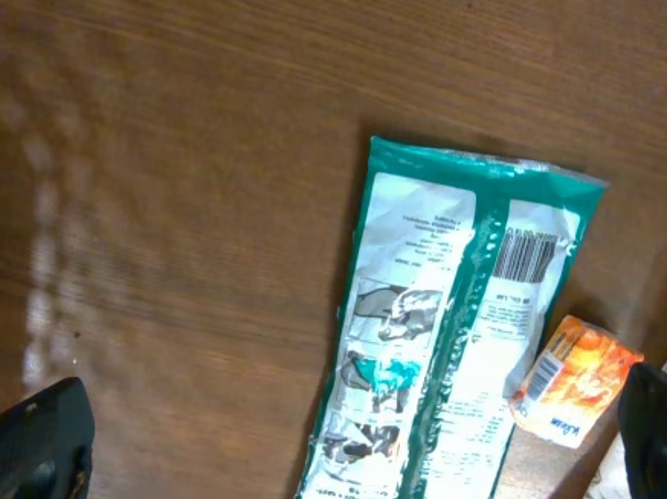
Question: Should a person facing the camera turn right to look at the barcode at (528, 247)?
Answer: no

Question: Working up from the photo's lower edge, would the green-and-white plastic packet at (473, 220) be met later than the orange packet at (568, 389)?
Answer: yes

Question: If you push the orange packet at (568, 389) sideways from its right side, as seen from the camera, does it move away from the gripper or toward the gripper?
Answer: toward the gripper

